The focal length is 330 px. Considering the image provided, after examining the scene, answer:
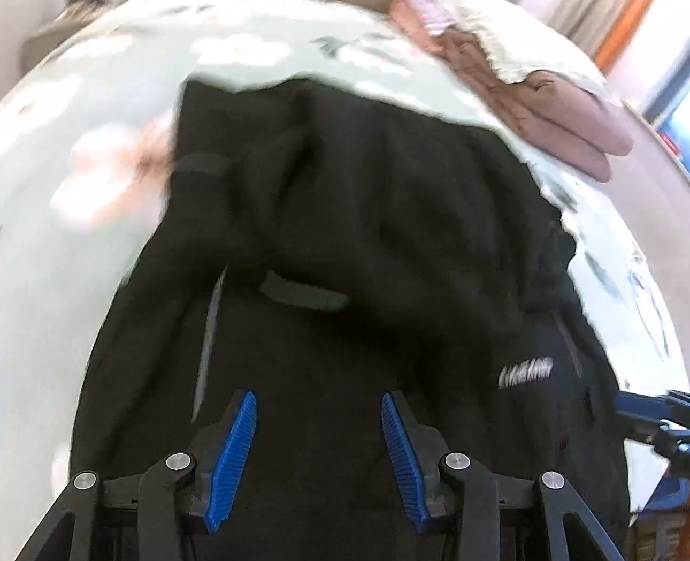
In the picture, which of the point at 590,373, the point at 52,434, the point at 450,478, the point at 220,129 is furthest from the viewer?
the point at 590,373

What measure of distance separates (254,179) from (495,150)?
9.30 inches

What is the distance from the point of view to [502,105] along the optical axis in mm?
789

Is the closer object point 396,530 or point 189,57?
point 396,530

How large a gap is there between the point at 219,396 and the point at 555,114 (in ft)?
3.250

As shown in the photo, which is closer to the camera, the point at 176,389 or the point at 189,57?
the point at 176,389

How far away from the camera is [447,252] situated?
8.00 inches

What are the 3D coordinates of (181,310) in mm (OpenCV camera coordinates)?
(-106, 18, 196)

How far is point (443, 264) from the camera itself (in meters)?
0.199

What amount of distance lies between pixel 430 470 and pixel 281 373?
14.4 centimetres

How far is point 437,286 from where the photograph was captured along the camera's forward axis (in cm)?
19.3

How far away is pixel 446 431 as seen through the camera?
214 mm

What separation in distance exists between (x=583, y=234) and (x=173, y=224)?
77.8 centimetres

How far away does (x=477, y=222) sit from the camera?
226mm

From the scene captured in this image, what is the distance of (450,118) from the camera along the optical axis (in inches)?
24.81

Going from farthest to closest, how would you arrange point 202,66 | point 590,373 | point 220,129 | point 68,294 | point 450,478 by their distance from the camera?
point 202,66, point 590,373, point 220,129, point 68,294, point 450,478

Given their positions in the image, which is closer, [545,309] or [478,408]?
[478,408]

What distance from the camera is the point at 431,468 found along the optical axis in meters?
0.069

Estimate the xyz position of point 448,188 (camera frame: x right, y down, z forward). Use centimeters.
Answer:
(7.5, -6.7, 22.5)

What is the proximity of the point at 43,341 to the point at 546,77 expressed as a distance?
3.583 feet

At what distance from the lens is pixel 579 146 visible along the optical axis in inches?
31.32

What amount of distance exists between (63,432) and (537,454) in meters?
0.367

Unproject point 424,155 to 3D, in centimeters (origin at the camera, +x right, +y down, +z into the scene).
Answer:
(6.3, -9.8, 24.2)
